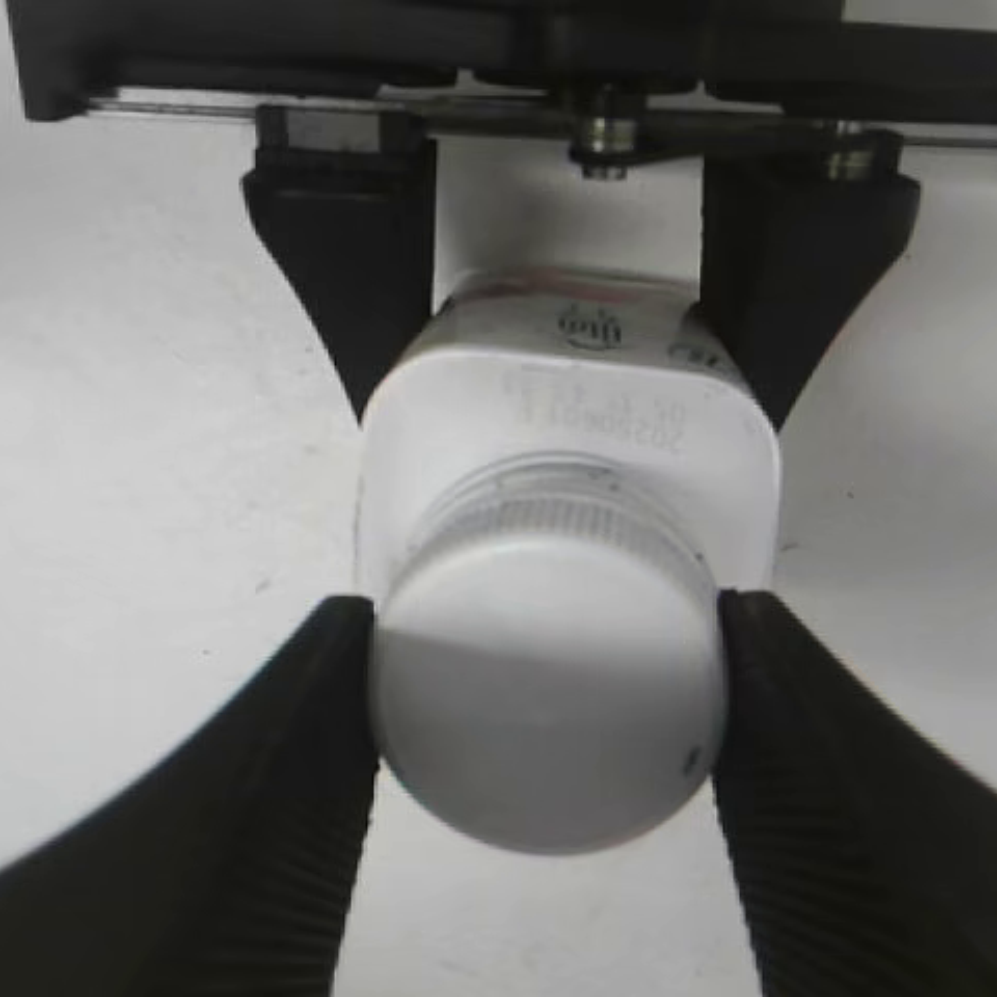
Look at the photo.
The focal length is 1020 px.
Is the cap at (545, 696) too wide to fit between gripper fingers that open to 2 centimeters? yes
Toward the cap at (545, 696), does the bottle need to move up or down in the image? down
